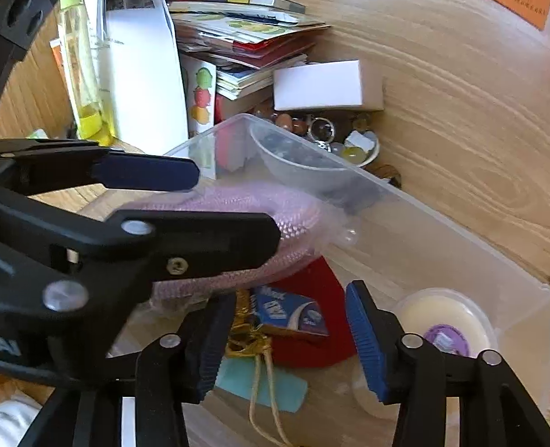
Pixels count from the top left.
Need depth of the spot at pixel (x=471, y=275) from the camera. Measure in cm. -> 14.0
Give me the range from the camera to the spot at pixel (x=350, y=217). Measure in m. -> 0.191
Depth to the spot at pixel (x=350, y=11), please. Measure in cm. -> 18.6
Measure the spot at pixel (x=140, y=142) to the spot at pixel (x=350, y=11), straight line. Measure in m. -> 0.246
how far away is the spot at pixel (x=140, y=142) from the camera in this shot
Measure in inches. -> 10.5
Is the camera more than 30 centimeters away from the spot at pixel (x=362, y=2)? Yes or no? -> no
